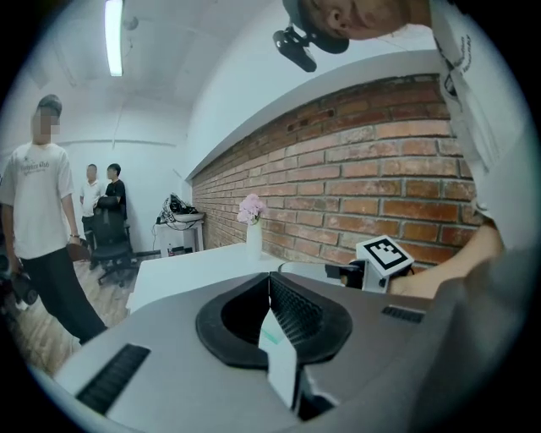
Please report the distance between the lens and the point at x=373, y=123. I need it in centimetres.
Maybe 28.4 cm.
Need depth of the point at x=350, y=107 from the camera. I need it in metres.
About 0.324 m.
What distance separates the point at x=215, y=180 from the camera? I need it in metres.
Around 1.256 m.
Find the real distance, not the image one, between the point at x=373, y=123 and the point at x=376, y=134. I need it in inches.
My estimate is 1.5 in.
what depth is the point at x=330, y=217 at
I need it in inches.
It's about 16.5 in away.
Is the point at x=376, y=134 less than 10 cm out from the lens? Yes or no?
no
